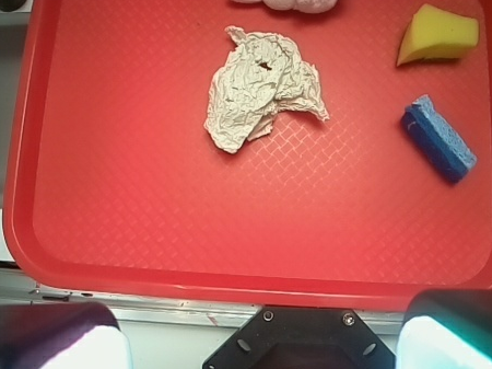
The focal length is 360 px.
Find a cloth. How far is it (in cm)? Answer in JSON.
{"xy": [259, 89], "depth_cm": 26.1}
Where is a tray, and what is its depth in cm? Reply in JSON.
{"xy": [139, 244], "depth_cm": 28.0}
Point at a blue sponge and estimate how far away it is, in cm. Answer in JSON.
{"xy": [440, 138], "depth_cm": 26.1}
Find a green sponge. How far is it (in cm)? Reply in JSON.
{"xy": [437, 35], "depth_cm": 26.6}
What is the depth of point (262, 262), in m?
0.277
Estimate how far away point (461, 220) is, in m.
0.280
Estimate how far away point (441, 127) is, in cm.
26.1
